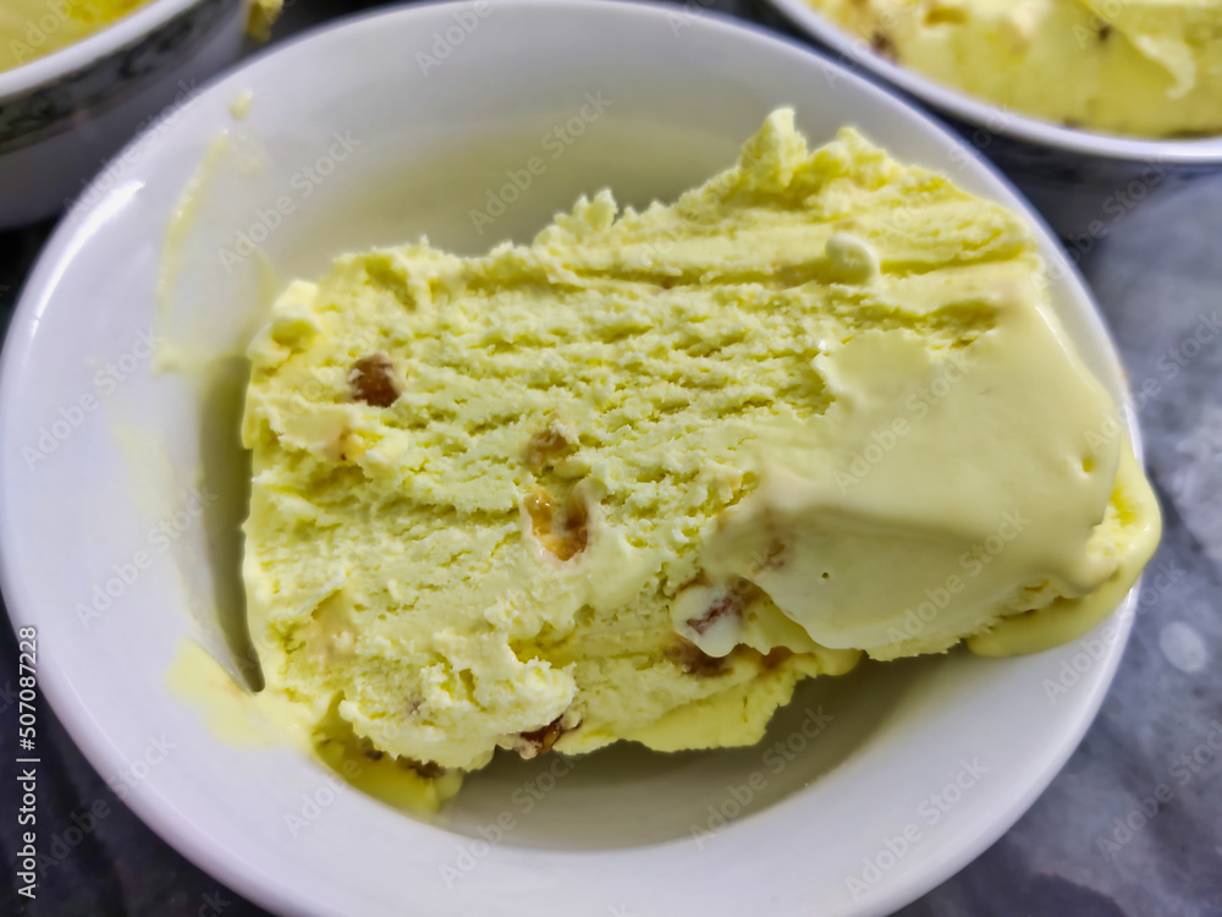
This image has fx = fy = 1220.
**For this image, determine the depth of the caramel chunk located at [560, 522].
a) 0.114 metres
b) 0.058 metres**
a

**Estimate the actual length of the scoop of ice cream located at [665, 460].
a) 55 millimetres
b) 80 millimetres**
b

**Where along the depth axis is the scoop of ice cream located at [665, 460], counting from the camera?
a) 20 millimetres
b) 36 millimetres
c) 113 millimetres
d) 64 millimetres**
c

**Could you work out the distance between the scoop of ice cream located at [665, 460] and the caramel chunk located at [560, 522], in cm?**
1.1 centimetres.

